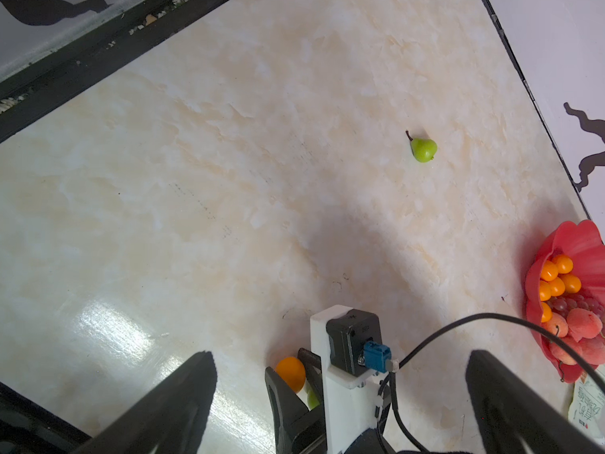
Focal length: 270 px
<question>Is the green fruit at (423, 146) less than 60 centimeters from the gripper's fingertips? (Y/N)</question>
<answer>Y.</answer>
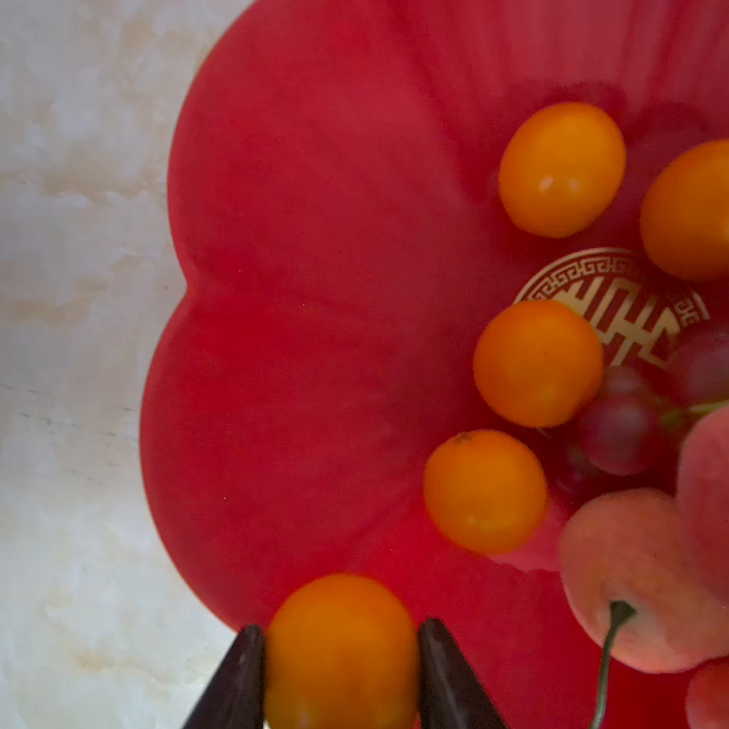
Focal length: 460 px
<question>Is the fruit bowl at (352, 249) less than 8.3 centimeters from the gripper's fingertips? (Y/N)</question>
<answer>N.</answer>
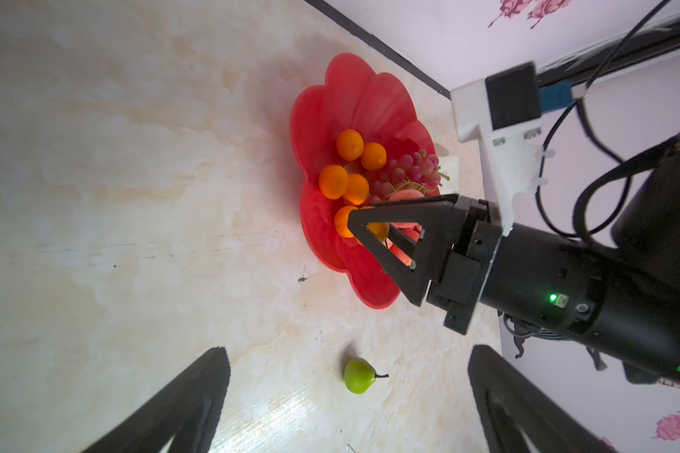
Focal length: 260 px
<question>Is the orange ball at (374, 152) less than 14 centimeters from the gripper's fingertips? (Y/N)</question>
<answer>N.</answer>
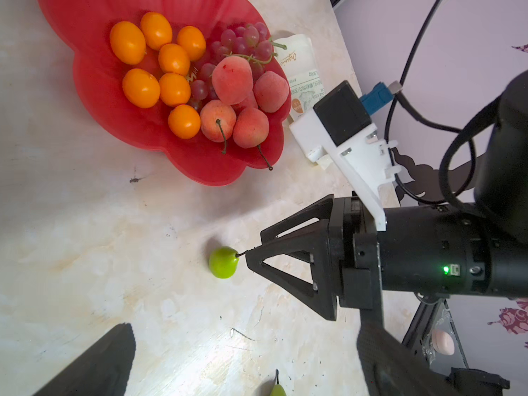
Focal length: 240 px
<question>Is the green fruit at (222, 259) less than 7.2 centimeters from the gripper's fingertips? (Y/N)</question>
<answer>N.</answer>
